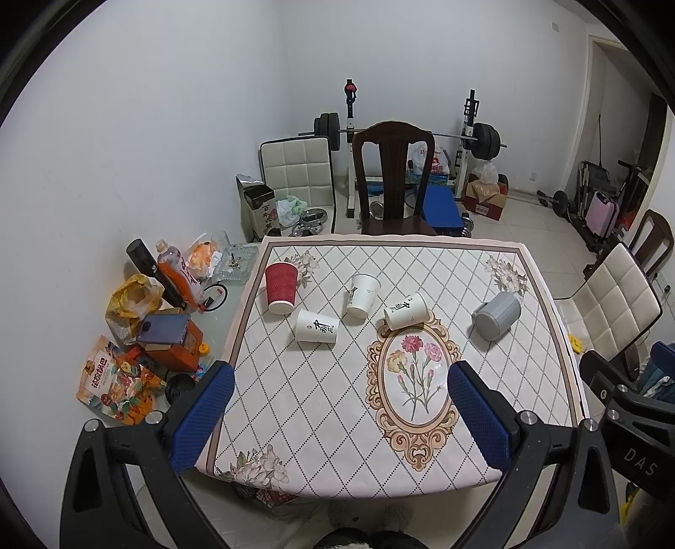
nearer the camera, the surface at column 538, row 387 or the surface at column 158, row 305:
The surface at column 538, row 387.
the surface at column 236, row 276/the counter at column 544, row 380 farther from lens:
The surface at column 236, row 276.
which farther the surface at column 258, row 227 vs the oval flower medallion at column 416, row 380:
The surface at column 258, row 227.
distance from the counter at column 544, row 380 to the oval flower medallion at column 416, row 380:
13 inches.
